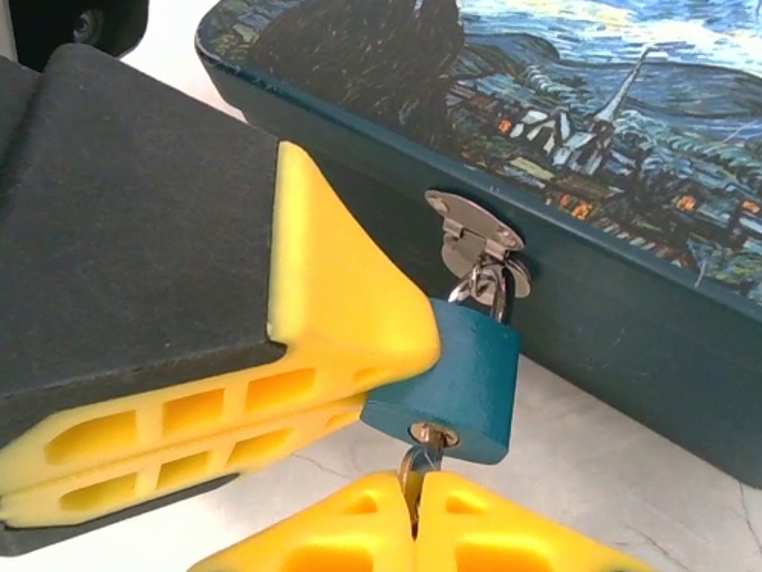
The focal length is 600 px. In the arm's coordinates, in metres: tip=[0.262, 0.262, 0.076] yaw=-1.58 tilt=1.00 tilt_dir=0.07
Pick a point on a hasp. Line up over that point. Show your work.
Hasp: pixel (473, 234)
Where the gripper would land: (415, 508)
Offset right in the picture ≈ 0.012 m
Offset up in the picture ≈ 0.056 m
Picture right, in the arm's axes = (cos(yaw), sin(yaw)) = (cos(-1.58), sin(-1.58)) = (-0.009, -1.000)
Picture up, in the arm's axes = (-sin(yaw), cos(yaw)) = (1.000, -0.009)
Move = offset right × picture right + offset up × picture up = 0.012 × (-0.009, -1.000) + 0.056 × (1.000, -0.009) = (0.056, -0.013) m
Goal = tip + move = (0.262, 0.262) + (0.056, -0.013) = (0.318, 0.249) m
Distance to move = √(0.056² + (-0.013)²) = 0.057 m
Lined up before moving (within 0.02 m)? 0.057 ≥ 0.02, so no
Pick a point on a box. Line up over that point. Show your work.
Box: pixel (658, 112)
Where the gripper would land: (415, 508)
Offset right in the picture ≈ 0.049 m
Offset up in the picture ≈ 0.069 m
Picture right, in the arm's axes = (cos(yaw), sin(yaw)) = (cos(-1.58), sin(-1.58)) = (-0.009, -1.000)
Picture up, in the arm's axes = (-sin(yaw), cos(yaw)) = (1.000, -0.009)
Move = offset right × picture right + offset up × picture up = 0.049 × (-0.009, -1.000) + 0.069 × (1.000, -0.009) = (0.069, -0.050) m
Goal = tip + move = (0.262, 0.262) + (0.069, -0.050) = (0.331, 0.212) m
Distance to move = √(0.069² + (-0.050)²) = 0.085 m
Lined up before moving (within 0.02 m)? 0.085 ≥ 0.02, so no
